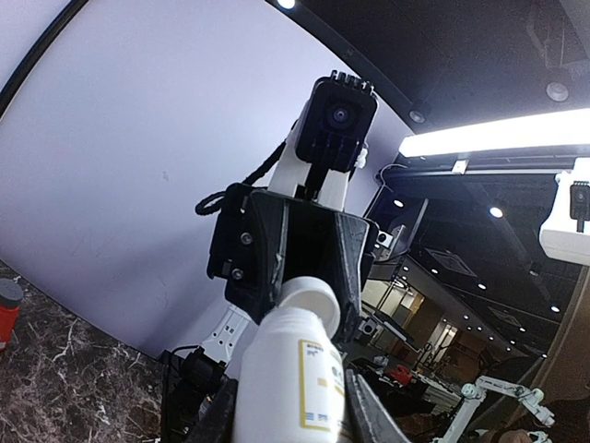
Say the depth of the spot at column 433, row 414. Approximately 3.16 m
nearer the camera? the spot at column 222, row 42 or the spot at column 412, row 61 The spot at column 222, row 42
For this photo, is the spot at column 360, row 174 or the spot at column 259, row 34 closer to the camera? The spot at column 259, row 34
